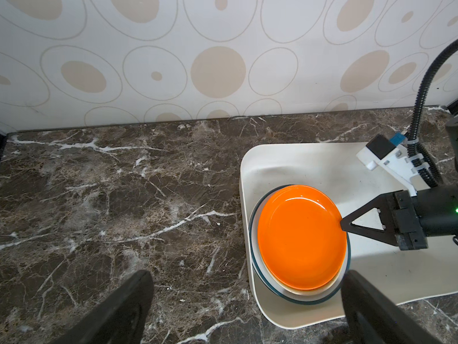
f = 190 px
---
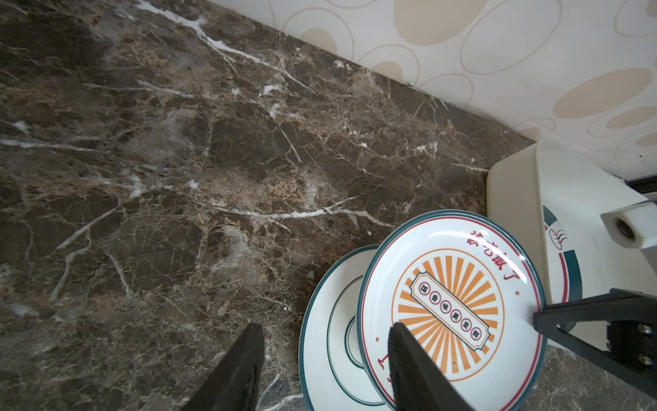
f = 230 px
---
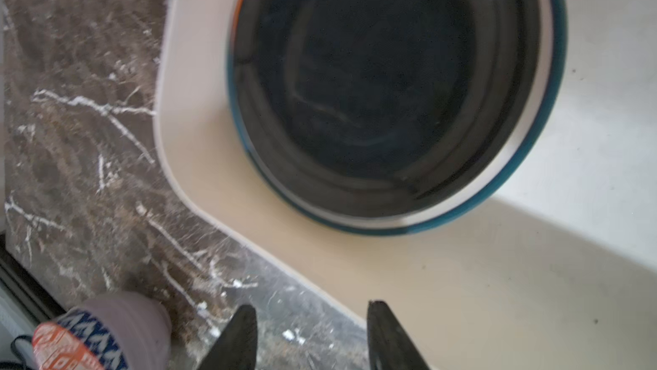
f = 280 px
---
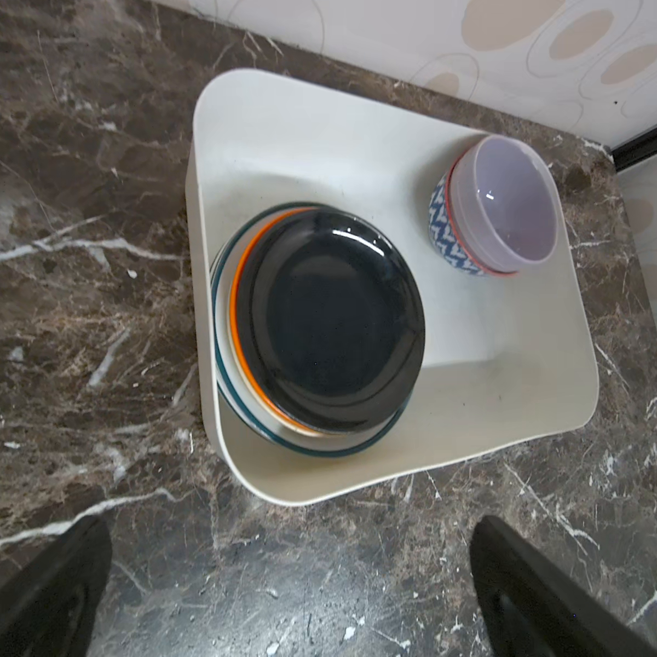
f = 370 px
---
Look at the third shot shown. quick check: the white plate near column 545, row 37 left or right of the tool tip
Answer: The answer is right.
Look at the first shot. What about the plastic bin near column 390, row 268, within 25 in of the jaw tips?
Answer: Yes.
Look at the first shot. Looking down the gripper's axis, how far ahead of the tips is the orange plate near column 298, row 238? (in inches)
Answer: I'd say 7.0 in.
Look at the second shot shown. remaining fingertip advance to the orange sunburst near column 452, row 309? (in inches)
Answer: Looks like 3.6 in.
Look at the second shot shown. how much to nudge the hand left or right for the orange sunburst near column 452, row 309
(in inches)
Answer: 4.8 in to the right, roughly.
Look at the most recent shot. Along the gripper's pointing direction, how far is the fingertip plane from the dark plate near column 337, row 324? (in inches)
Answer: Looks like 7.2 in.
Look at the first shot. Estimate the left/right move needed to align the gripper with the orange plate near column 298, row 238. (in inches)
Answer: I'd say 3.5 in to the right.
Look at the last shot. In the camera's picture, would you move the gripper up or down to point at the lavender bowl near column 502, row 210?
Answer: It's up.
